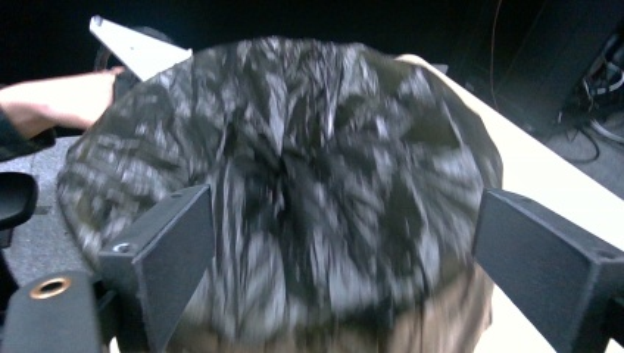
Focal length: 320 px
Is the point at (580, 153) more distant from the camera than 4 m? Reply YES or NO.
NO

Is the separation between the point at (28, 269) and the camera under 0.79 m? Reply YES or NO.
NO

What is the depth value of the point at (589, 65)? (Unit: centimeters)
Estimated at 128.2 cm.

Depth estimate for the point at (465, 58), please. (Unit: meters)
It's roughly 1.568 m from the lens.

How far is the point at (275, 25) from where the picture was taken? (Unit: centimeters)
Roughly 120.5 cm.

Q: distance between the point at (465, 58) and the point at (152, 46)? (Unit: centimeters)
It's about 162.9 cm.

